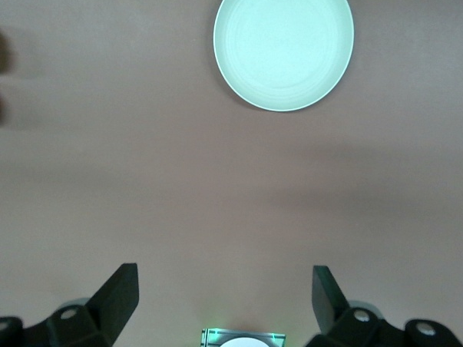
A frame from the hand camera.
**Question:** How far must I push the gripper forward so the fingertips line up with the green plate at (284, 30)?
**Answer:** 14.0 in

**Question:** Give me the side offset to the green plate at (284, 30), measured from the fingertips.
**Answer:** right: 3.0 in

